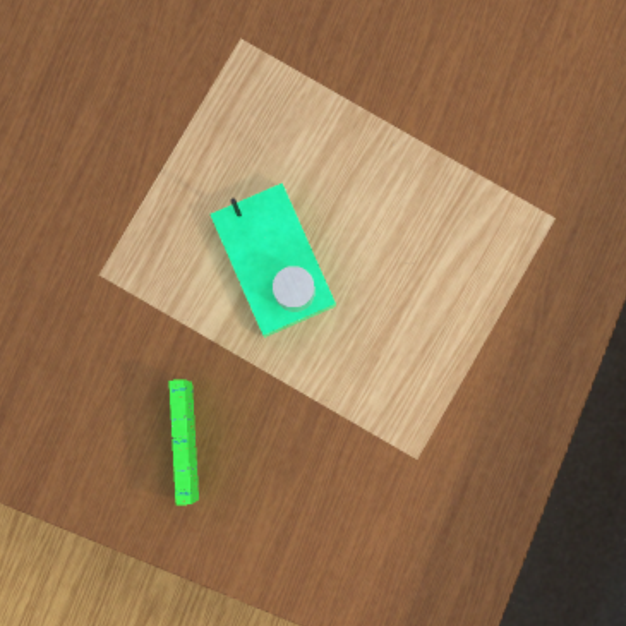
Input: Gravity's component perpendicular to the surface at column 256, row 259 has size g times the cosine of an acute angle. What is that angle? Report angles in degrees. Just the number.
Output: 0
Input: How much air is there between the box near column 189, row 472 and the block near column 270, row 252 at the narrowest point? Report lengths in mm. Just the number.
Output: 98
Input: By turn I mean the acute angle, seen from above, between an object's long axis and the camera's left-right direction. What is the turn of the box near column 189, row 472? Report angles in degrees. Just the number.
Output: 86
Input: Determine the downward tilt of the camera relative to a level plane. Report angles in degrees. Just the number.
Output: 83
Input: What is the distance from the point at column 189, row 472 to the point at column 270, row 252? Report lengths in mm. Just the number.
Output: 261
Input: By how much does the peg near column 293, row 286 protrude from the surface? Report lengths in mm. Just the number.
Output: 39
